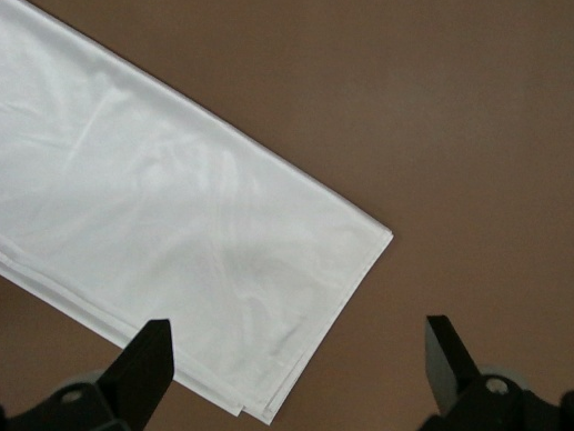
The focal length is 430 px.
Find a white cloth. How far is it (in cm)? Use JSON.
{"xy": [138, 220], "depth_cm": 61.4}
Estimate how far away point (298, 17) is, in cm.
60.6
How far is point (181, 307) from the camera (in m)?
0.618
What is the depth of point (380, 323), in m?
0.621
